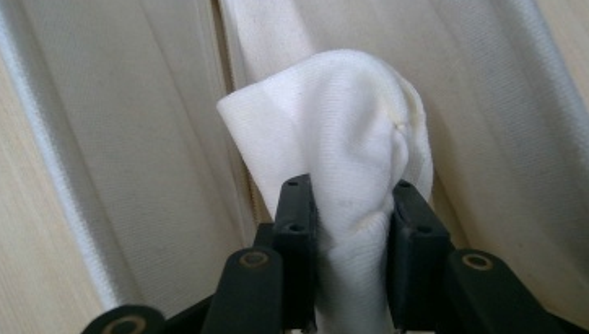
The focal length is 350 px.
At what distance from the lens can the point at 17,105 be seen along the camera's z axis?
0.615 feet

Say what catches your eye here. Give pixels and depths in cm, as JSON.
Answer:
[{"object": "bunched white sock", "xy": [340, 121], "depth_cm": 8.7}]

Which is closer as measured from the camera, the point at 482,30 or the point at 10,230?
the point at 482,30

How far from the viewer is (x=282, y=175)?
10.3 centimetres

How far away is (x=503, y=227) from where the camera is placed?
0.290ft

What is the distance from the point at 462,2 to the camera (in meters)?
0.082

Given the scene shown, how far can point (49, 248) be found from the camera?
181mm

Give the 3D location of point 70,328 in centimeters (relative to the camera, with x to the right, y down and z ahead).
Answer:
(-11.1, 8.0, 17.7)

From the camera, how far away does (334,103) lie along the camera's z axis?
0.288 feet

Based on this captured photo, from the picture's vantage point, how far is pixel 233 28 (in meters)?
0.163

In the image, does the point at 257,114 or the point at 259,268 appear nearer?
the point at 259,268

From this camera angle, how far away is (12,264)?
7.17 inches

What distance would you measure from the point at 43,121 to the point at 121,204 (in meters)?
0.024

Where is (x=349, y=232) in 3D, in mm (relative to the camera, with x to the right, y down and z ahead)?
(13, 15, 82)

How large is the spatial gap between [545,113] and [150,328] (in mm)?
83

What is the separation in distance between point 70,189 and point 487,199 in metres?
0.111

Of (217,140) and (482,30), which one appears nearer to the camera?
(482,30)

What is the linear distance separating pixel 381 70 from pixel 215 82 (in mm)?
98
